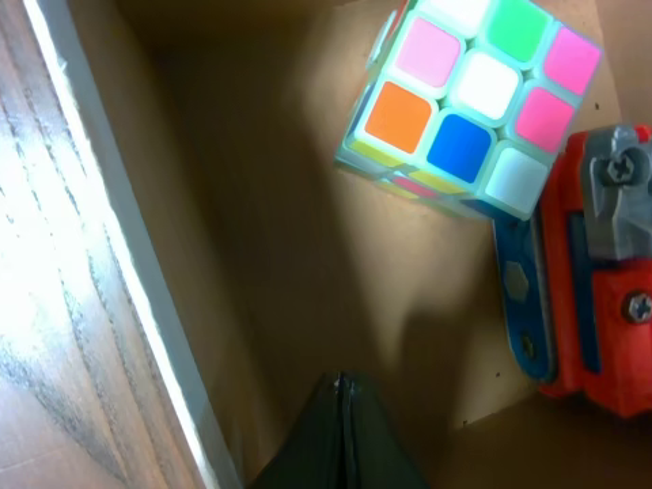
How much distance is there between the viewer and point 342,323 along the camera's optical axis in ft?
0.582

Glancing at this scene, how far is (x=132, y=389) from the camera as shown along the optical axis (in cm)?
17.0

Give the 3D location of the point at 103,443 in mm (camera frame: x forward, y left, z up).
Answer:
(171, 85, -76)

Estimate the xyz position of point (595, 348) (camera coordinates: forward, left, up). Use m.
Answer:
(0.143, -0.090, -0.035)

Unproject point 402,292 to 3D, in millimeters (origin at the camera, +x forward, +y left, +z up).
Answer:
(180, -32, -20)

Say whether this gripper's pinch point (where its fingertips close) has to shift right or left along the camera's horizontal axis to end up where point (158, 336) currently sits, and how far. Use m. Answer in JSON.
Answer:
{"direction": "left", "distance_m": 0.028}

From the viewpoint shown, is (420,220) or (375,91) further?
(420,220)

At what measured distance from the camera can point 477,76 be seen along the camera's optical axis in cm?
11.7

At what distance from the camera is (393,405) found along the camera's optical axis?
0.183 meters

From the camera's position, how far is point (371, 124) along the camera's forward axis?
0.374ft

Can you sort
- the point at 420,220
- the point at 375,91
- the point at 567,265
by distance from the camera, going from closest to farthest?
1. the point at 375,91
2. the point at 567,265
3. the point at 420,220

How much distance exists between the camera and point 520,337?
175 millimetres

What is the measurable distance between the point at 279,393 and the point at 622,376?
0.120 metres

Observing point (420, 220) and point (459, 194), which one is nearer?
point (459, 194)

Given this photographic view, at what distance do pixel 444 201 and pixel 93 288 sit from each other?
131 millimetres

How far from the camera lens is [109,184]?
0.223ft

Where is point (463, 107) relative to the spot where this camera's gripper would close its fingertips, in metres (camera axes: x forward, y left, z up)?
(0.022, -0.034, 0.071)

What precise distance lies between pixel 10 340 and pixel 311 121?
13.7 centimetres

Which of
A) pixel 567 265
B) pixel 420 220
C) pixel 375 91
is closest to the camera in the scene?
pixel 375 91

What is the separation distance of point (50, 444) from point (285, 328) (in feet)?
0.322

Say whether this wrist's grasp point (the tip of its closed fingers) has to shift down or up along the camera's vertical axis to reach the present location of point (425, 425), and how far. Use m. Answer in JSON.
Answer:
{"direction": "down", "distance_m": 0.042}

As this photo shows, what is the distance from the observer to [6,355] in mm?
164

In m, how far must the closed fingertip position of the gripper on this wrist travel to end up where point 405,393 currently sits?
0.097

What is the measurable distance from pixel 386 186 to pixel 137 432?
135mm

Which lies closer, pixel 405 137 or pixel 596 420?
pixel 405 137

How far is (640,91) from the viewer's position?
17.4 cm

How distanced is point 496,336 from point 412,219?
6.3cm
